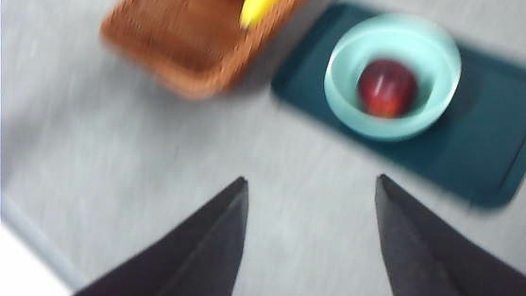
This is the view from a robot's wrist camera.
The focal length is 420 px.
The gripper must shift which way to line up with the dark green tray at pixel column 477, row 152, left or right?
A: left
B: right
B

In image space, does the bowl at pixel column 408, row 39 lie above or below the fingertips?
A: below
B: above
B

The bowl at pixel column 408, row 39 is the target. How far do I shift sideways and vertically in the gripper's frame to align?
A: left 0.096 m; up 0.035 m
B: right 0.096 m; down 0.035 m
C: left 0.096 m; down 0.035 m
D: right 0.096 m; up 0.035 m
B

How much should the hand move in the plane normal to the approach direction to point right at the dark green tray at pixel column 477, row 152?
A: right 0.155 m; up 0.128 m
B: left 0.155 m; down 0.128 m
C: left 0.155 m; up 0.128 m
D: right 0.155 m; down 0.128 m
D

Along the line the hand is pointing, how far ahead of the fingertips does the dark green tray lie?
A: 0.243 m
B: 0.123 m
A

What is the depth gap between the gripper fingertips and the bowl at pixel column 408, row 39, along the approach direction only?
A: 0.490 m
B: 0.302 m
B

